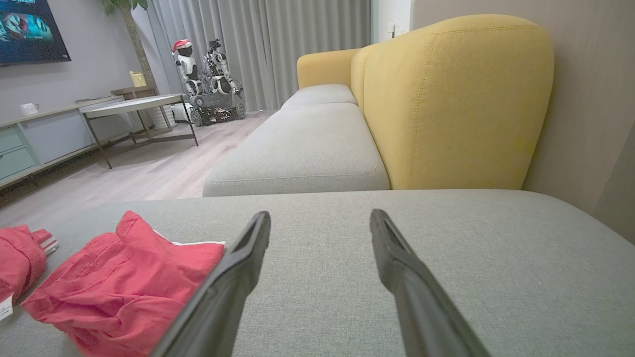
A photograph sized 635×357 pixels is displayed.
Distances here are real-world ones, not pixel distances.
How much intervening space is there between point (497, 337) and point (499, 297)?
0.049 metres

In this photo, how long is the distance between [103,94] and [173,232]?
10.571 ft

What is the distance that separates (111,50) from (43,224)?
243.9 cm

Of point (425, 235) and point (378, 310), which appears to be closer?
point (378, 310)

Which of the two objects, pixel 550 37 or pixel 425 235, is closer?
pixel 425 235

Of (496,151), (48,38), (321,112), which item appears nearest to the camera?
(496,151)

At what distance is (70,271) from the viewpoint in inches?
10.00

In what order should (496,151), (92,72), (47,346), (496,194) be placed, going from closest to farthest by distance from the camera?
(47,346), (496,194), (496,151), (92,72)

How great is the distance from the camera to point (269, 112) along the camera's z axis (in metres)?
3.706

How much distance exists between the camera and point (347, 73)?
9.005 feet

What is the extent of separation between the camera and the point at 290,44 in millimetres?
3512

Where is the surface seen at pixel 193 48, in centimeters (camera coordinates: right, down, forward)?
(-174.8, -182.9, 359.4)

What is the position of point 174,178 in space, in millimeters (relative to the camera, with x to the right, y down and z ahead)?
(-972, 1, 1677)

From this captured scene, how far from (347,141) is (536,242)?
0.614 metres

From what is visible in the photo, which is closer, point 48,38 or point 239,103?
point 48,38

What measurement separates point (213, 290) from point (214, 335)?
1.3cm

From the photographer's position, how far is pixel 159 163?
1.989 m

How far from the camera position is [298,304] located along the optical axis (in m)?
0.264

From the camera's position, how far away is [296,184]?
0.697m

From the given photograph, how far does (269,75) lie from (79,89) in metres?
2.173

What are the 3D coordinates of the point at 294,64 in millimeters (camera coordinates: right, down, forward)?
(-320, -1592, 3610)

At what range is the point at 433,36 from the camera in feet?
1.756

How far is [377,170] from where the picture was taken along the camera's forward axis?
2.363ft
